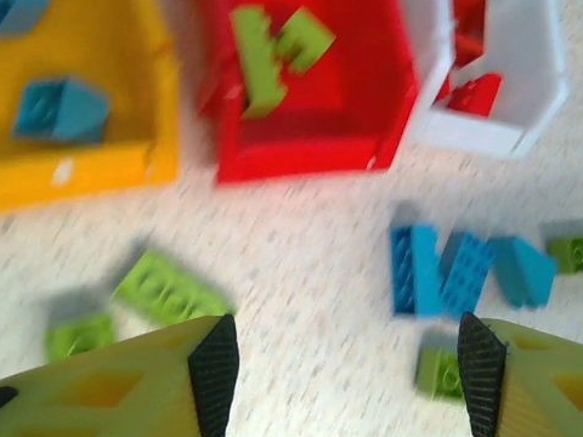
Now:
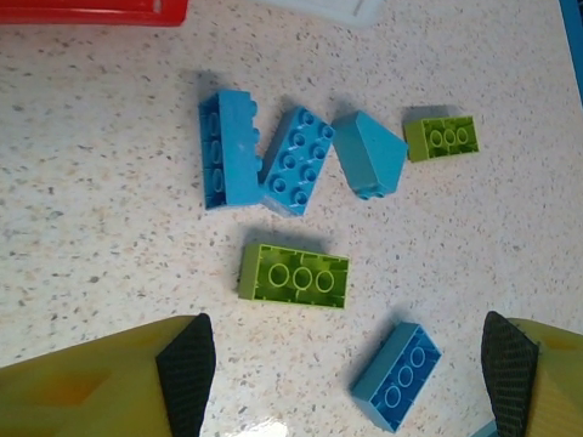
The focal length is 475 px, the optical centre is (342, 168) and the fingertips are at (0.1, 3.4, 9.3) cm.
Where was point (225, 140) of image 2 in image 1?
[417, 265]
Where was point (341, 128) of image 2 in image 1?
[500, 248]
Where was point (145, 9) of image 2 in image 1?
[365, 163]
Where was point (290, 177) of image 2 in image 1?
[461, 293]
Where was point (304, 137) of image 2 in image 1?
[471, 258]
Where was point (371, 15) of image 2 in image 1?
[524, 150]
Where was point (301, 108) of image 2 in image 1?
[468, 234]
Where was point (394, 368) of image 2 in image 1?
out of view
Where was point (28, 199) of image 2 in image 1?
[274, 308]
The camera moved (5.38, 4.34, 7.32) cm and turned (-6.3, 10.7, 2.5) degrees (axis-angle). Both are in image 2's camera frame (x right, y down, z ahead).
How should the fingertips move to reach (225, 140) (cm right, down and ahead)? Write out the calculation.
Same point in image 1: (417, 265)
Lens distortion: small
Corrected for the turn = (417, 265) rotated by (6.3, -10.7, -2.5) degrees = (330, 209)
Shift in x = 330 - 225 = 105 px
Pixels from centre = 330 - 342 = -12 px
Depth = (focal length × move right - pixels from centre × move ahead) / shift = (475 × 5.38 - (-12) × 7.32) / 105 = (2555.5 - (-87.84)) / 105 = 2643.34 / 105 = 25.2 cm
Right of the camera = (x - centre x) × depth / focal length = (225 - 342) × 25.2 / 475 = -6.2 cm
Down from the camera = (y - centre y) × depth / focal length = (140 - 168) × 25.2 / 475 = -1.5 cm
Offset = (right, down, depth) - fingertips = (-6.2, -1.5, 25.2) - (0.1, 3.4, 9.3) = (-6.3, -4.9, 15.9) cm
Would closing now pinch that exact spot? no
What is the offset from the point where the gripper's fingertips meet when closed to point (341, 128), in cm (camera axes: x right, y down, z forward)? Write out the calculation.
Same point in image 1: (500, 248)
Lens distortion: small
Corrected for the turn = (500, 248) rotated by (6.3, -10.7, -2.5) degrees = (407, 188)
Shift in x = 407 - 341 = 66 px
Pixels from centre = 407 - 342 = 65 px
Depth = (focal length × move right - pixels from centre × move ahead) / shift = (475 × 5.38 - 65 × 7.32) / 66 = (2555.5 - 475.8) / 66 = 2079.7 / 66 = 31.5 cm
Right of the camera = (x - centre x) × depth / focal length = (341 - 342) × 31.5 / 475 = -0.1 cm
Down from the camera = (y - centre y) × depth / focal length = (128 - 168) × 31.5 / 475 = -2.7 cm
Offset = (right, down, depth) - fingertips = (-0.1, -2.7, 31.5) - (0.1, 3.4, 9.3) = (-0.2, -6.1, 22.2) cm
Would closing now pinch that exact spot? no
